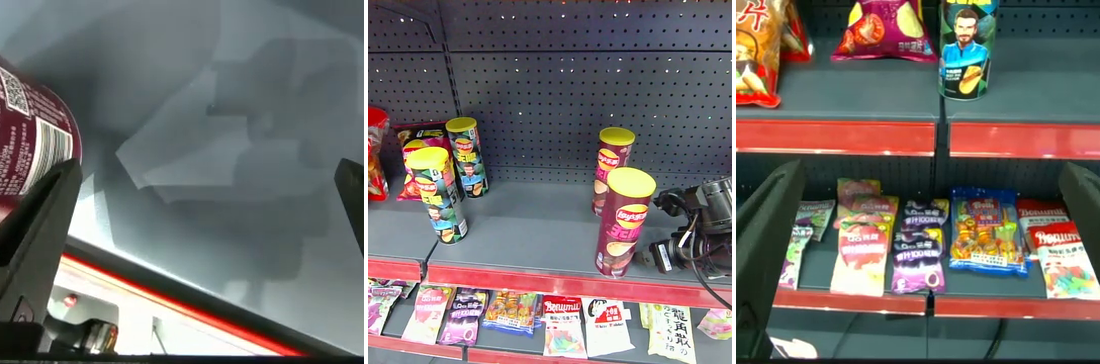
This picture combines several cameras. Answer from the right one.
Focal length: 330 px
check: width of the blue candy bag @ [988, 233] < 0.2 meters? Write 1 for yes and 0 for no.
1
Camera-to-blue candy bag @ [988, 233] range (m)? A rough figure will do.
The depth is 0.74 meters.
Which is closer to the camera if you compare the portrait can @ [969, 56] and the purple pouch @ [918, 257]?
The portrait can is closest.
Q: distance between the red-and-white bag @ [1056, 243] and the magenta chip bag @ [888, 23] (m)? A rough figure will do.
About 0.56 meters.
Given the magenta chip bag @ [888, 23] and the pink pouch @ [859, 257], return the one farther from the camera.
The pink pouch is further away.
